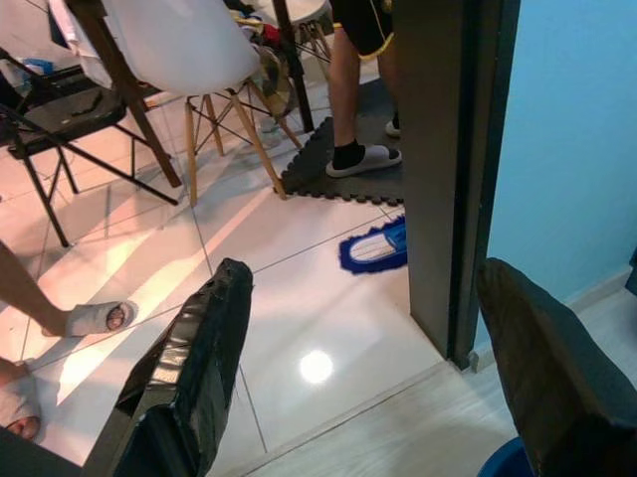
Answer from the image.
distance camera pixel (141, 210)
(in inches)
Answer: 57.2 inches.
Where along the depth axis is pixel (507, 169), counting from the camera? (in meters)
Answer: 0.507 meters.
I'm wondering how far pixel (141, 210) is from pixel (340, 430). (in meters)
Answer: 1.059 meters.
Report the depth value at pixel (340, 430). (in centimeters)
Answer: 79.6 centimeters.
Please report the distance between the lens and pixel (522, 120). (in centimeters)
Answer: 46.3 centimeters.
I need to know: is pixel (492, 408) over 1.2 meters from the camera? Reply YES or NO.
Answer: NO.
